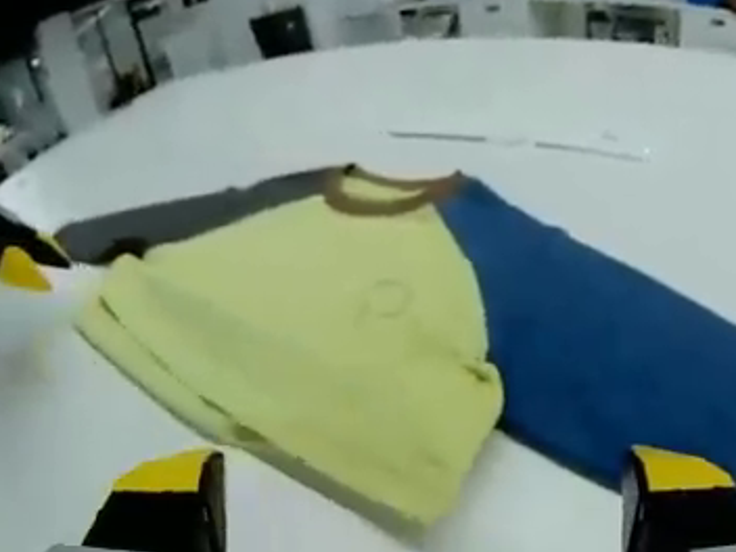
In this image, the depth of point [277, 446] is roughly 8.3in.
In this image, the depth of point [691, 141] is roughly 14.0in.
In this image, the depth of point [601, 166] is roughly 13.8in.
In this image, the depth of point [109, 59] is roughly 195.0in.
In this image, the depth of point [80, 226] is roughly 21.2in.
